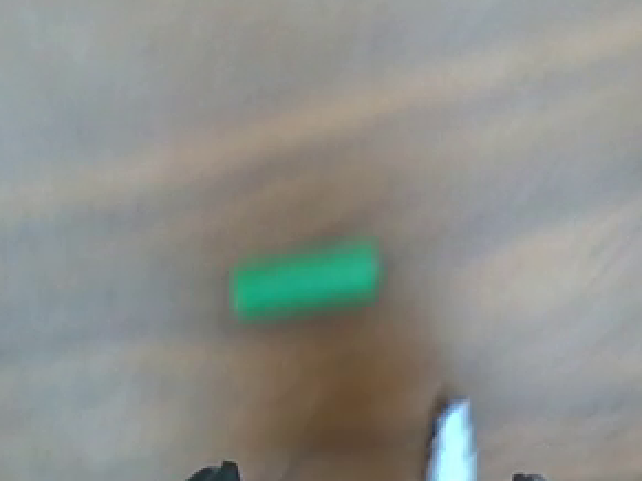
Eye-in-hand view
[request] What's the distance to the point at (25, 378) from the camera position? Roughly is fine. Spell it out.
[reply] Nineteen centimetres.
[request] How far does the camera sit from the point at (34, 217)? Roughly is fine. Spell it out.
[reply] Nineteen centimetres.
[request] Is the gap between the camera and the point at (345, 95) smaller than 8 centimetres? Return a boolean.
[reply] False
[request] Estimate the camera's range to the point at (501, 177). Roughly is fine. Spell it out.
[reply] Nineteen centimetres.
